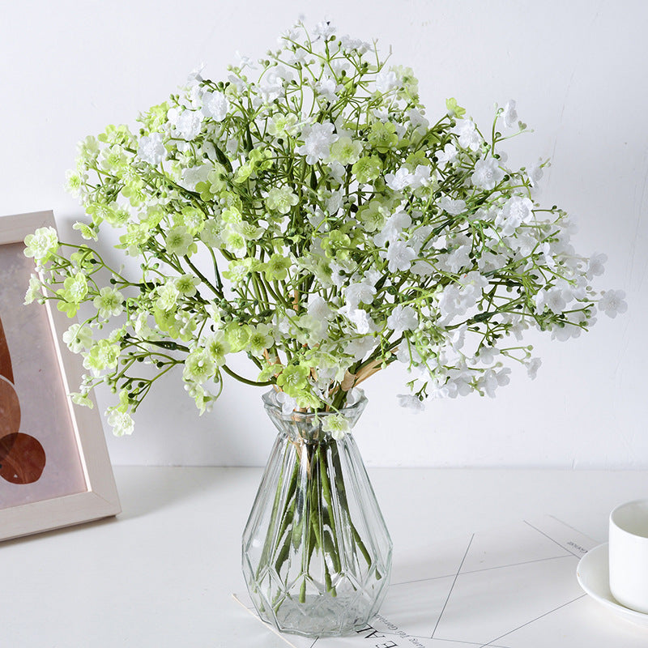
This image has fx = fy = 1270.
For a 200 mm opening, is the baby's breath bouquet @ (x=312, y=261) narrow enough? Return a boolean. false
So how long's the clear glass vase @ (x=316, y=530) (mm)? around 145 mm
Could you tell me the width of the clear glass vase @ (x=316, y=530) (mm)? around 94 mm
Please estimate how far the baby's breath bouquet @ (x=312, y=261) lies from the clear glass vase @ (x=316, y=530). Use mm. around 197 mm
